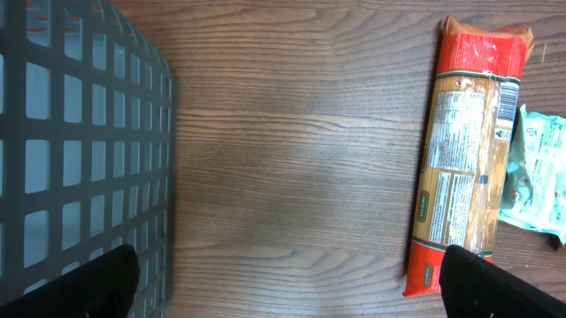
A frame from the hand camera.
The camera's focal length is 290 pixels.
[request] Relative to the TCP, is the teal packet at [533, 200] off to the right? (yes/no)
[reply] Yes.
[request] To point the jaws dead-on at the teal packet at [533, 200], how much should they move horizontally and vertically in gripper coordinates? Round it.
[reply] Right: 26 centimeters; down: 9 centimeters.
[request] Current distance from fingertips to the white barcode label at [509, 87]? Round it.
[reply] Approximately 32 centimeters.
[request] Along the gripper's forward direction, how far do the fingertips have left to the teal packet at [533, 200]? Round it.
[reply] Approximately 17 centimeters.
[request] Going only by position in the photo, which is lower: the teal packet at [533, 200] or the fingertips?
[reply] The fingertips.
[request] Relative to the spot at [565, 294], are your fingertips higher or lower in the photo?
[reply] Higher.
